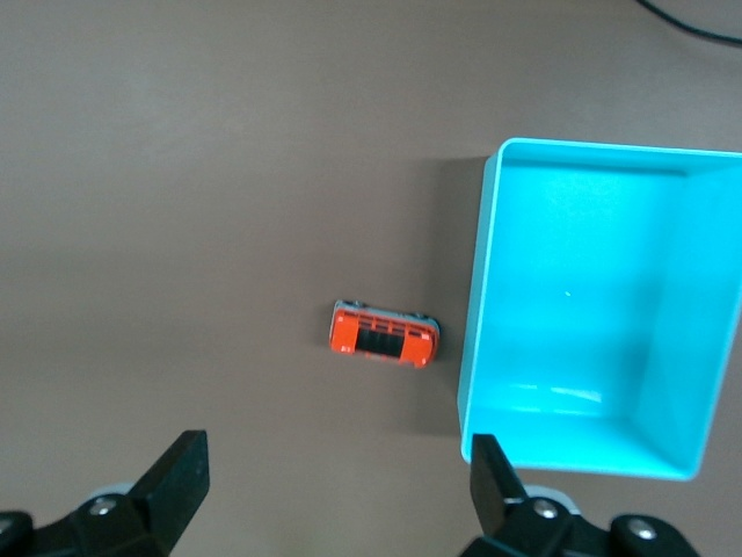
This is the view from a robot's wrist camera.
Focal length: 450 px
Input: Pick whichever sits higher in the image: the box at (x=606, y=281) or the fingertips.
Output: the box at (x=606, y=281)
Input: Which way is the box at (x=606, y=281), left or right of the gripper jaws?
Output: right
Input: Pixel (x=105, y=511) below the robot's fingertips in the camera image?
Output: yes
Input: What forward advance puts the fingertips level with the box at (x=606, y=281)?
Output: approximately 0.346 meters
